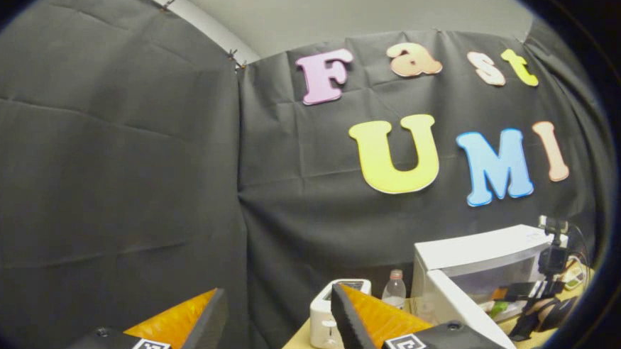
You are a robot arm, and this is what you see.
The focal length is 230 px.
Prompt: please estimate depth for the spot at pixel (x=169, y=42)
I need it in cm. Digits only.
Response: 68.0

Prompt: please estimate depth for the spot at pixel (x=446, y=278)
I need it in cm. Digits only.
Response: 35.6

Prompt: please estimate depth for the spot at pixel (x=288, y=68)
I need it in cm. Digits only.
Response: 112.6

